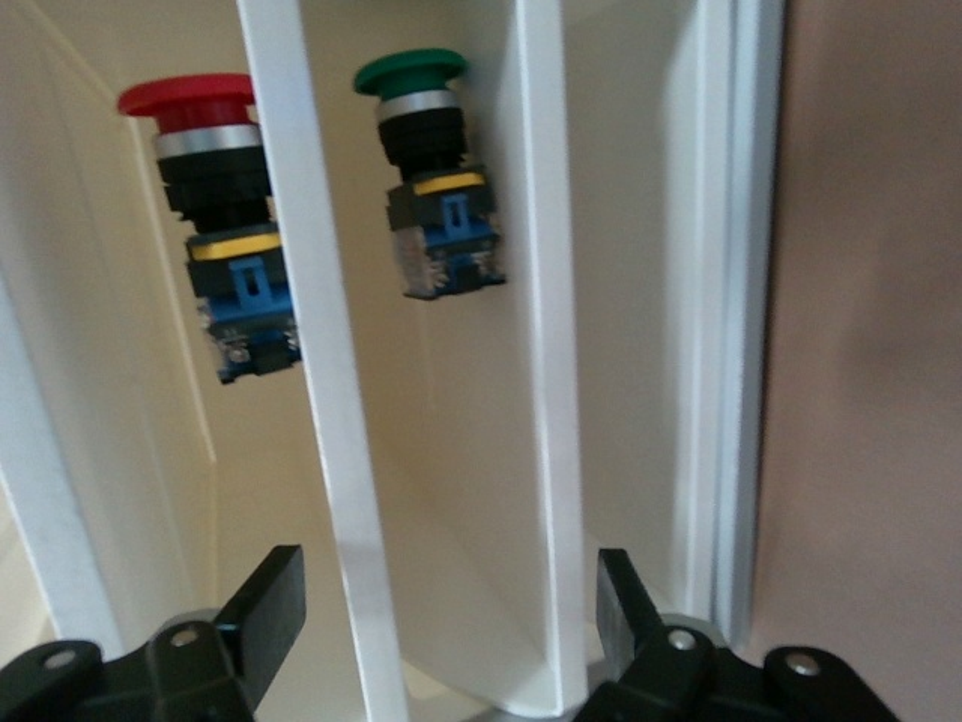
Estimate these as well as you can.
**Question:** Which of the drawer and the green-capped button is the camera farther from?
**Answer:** The green-capped button

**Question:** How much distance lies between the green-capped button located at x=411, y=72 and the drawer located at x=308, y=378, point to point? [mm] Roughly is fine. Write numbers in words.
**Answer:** One hundred four millimetres

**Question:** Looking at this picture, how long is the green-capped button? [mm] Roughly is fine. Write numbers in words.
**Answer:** Thirty-six millimetres

